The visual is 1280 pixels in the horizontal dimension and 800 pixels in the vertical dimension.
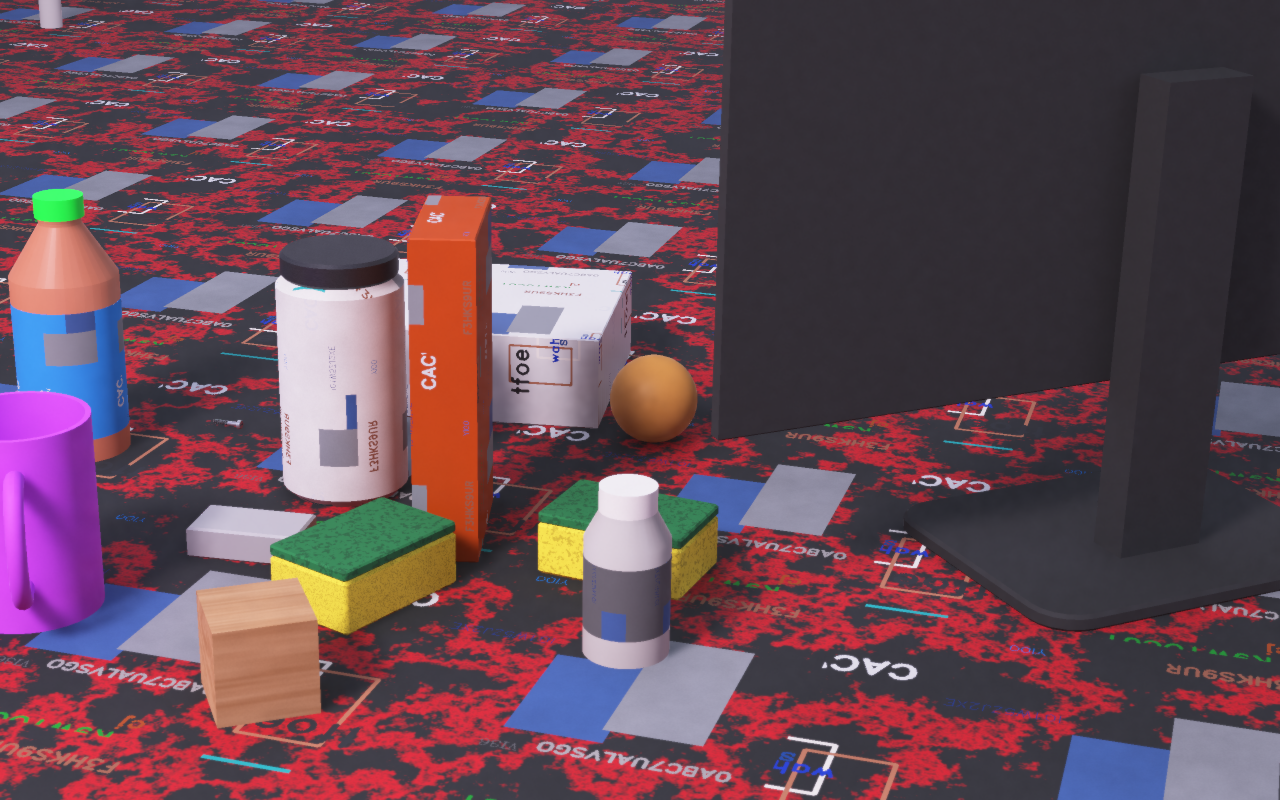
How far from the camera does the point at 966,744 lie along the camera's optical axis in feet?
3.304

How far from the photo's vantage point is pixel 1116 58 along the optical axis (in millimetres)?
1110

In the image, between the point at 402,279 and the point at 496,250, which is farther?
the point at 496,250

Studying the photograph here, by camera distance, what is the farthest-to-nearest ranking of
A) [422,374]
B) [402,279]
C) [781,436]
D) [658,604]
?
[781,436]
[402,279]
[422,374]
[658,604]

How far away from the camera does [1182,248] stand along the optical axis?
3.727ft

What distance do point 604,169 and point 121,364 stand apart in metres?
0.818

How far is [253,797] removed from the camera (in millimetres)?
950

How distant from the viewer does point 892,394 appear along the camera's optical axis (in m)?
1.118

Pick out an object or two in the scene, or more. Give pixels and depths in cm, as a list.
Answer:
- box (452,365): 115.2 cm
- mug (47,513): 108.2 cm

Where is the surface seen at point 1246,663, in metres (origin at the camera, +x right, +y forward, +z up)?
(0.313, 1.092, -0.136)

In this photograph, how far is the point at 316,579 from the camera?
3.618ft

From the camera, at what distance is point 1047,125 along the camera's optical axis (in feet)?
3.625

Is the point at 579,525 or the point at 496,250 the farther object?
the point at 496,250

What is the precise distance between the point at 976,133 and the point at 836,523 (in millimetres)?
274

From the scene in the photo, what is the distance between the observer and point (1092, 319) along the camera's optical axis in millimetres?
1160

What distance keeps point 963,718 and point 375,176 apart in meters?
1.133

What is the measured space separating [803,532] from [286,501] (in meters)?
0.310

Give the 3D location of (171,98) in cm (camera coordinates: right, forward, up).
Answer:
(-51.7, 233.3, 33.3)
